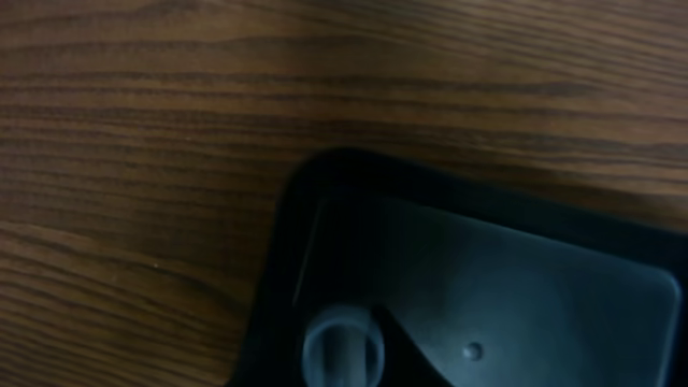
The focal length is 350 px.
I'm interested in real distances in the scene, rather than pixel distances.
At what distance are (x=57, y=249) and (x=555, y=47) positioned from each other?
25.6cm

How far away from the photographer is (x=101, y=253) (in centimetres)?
16.1

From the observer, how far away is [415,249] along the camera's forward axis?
0.509 ft

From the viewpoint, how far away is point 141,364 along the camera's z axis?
0.514ft

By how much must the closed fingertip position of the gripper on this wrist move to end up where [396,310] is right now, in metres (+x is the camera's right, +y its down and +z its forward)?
(0.026, 0.015, 0.057)

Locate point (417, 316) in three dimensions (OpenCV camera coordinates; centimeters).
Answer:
(3.6, 5.4, 15.3)

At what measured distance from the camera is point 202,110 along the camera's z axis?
0.166 metres

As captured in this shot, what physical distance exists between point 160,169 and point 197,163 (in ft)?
0.058

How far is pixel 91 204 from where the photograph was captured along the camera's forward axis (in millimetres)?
163

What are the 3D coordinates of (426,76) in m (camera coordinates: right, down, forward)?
(0.043, -0.056, 0.167)

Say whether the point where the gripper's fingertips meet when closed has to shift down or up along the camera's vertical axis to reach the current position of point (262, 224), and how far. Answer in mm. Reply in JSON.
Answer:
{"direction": "up", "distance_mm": 22}

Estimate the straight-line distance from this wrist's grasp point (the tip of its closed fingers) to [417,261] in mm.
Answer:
69

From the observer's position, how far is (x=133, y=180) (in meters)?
0.163

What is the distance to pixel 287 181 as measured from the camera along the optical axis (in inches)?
6.40

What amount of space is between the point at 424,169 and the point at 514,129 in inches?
1.90

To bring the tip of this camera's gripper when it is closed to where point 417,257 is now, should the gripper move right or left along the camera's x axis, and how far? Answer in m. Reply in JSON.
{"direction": "right", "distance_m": 0.036}

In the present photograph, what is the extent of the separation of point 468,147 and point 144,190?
153mm

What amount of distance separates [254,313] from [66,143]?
121 mm

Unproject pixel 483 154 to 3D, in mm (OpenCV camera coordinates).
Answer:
(69, -19, 163)

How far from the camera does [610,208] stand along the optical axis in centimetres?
16.1

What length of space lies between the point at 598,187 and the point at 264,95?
0.536 feet

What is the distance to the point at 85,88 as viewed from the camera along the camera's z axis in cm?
16.7
